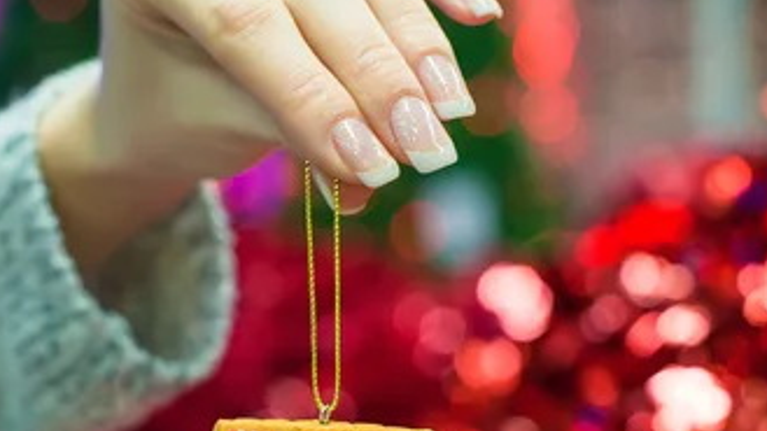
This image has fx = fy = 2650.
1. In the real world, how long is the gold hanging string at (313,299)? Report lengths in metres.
0.064 m.
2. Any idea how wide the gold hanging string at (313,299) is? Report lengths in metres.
0.007 m.
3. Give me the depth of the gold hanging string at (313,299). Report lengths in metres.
0.651 m.
